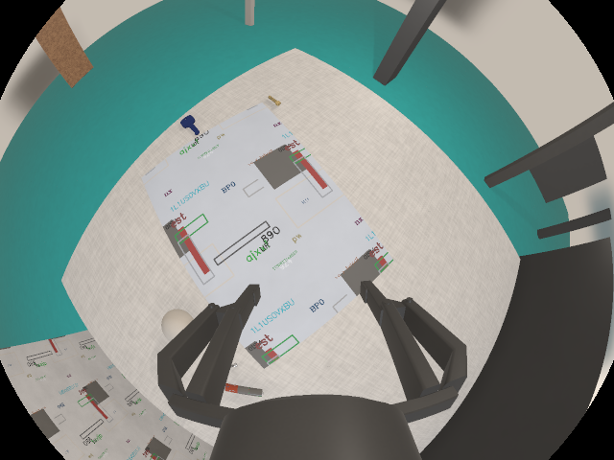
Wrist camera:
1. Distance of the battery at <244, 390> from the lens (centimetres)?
It's about 18.2 centimetres away.
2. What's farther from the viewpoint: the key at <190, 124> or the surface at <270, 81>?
The surface at <270, 81> is more distant.
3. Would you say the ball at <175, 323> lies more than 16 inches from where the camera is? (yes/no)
No.
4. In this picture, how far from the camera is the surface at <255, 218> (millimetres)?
Depth: 235 millimetres.
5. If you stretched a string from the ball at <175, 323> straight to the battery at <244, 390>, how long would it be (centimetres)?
I get 11.1 centimetres.
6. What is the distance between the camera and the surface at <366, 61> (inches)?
48.6 inches, roughly.
